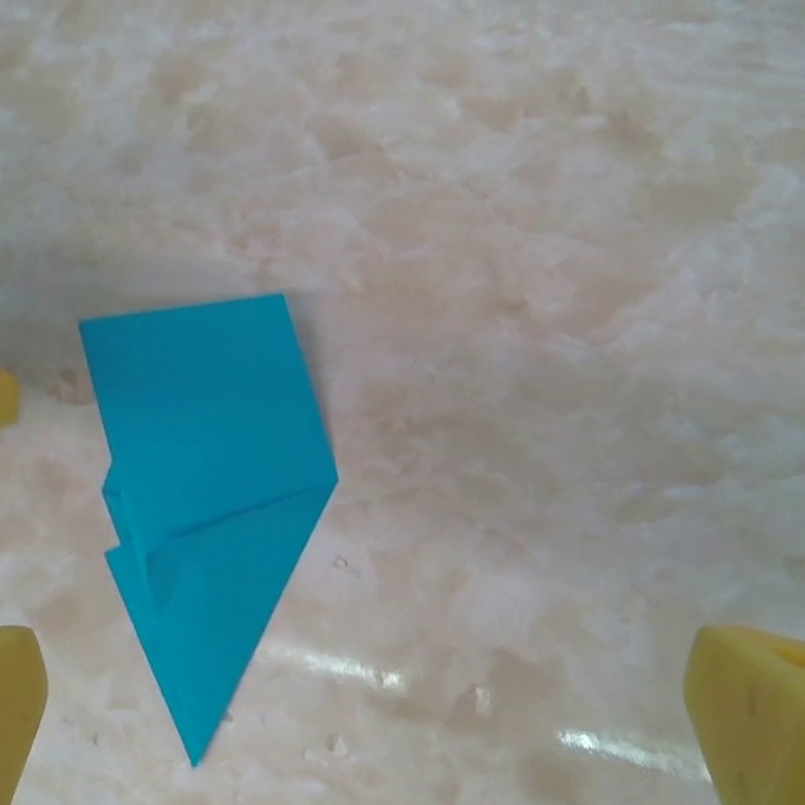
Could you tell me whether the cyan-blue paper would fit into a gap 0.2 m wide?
yes
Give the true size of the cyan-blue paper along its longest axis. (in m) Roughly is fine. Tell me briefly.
0.17 m end to end.
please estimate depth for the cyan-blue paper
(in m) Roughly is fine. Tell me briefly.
I'd say 0.31 m.
